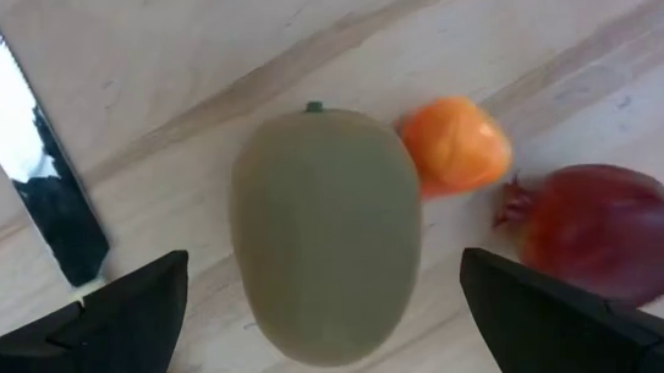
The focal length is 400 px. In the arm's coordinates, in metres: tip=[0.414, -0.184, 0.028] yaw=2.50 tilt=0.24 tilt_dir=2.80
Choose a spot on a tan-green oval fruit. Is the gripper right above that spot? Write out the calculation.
Tan-green oval fruit: at (325, 187)
Where the gripper would land: (323, 262)
Gap right in the image ~ -0.004 m
Gap up in the image ~ 0.026 m
Image right, in the arm's axes = (cos(yaw), sin(yaw)) = (cos(2.50), sin(2.50)) = (-0.801, 0.598)
Image up, in the arm's axes = (-sin(yaw), cos(yaw)) = (-0.598, -0.801)
Move = gap right * image right + gap up * image up = -0.004 * (-0.801, 0.598) + 0.026 * (-0.598, -0.801) = (-0.012, -0.023) m
Target = tip + move = (0.414, -0.184) + (-0.012, -0.023) = (0.402, -0.207) m
Length of the move = sqrt((-0.012)**2 + (-0.023)**2) = 0.026 m
Lined up (within 0.02 m)? 0.026 >= 0.02, so no
